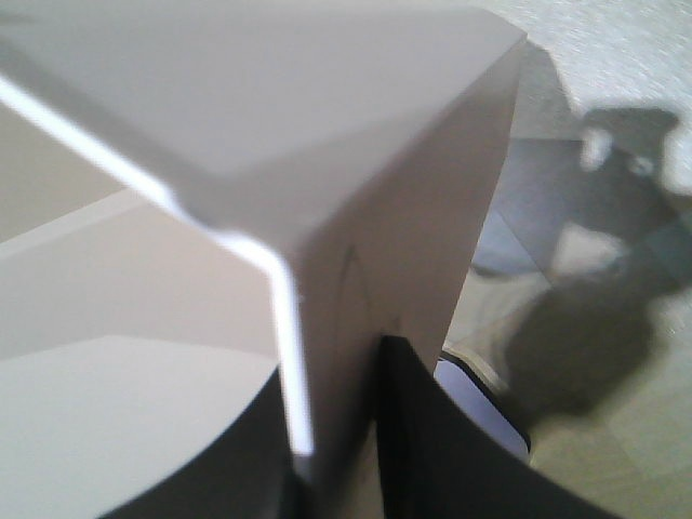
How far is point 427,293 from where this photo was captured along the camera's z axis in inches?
6.90

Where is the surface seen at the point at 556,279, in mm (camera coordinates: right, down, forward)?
(255, 46, 669)

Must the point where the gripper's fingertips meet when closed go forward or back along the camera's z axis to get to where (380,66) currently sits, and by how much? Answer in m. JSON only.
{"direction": "forward", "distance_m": 0.039}

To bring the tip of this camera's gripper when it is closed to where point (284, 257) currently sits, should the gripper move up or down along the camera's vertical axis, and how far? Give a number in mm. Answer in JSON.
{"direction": "up", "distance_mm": 28}

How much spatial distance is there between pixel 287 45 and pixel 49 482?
21.4cm

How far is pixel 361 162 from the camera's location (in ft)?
0.343

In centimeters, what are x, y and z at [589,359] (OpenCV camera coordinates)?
(29.9, 14.7, 67.8)

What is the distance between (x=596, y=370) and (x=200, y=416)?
0.567m

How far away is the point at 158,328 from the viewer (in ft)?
1.074

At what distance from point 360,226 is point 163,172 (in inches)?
1.44

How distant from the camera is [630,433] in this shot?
685 mm

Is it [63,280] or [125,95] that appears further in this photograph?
[63,280]

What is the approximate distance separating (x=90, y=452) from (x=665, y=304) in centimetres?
59.8

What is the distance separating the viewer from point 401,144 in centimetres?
11.8

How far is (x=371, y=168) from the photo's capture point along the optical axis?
0.104 metres

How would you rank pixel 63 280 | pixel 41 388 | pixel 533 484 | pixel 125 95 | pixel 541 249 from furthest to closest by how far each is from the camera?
pixel 541 249 > pixel 63 280 > pixel 41 388 > pixel 125 95 > pixel 533 484

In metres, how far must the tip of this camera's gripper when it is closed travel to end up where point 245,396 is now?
0.170

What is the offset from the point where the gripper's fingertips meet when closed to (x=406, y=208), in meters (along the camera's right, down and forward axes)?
(0.013, -0.038, 0.009)

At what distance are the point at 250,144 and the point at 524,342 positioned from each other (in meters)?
0.684

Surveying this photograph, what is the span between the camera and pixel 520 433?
758 mm

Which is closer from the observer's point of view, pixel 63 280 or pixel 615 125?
pixel 63 280

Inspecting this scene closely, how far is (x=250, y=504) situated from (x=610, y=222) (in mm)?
641

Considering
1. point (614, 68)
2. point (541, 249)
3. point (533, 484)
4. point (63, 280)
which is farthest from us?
point (541, 249)

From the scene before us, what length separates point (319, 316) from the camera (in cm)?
8.5

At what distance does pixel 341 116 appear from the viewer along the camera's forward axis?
12.1 cm

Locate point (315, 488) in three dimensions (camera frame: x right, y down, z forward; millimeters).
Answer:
(-6, 45, 98)

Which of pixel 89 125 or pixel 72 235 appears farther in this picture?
pixel 72 235
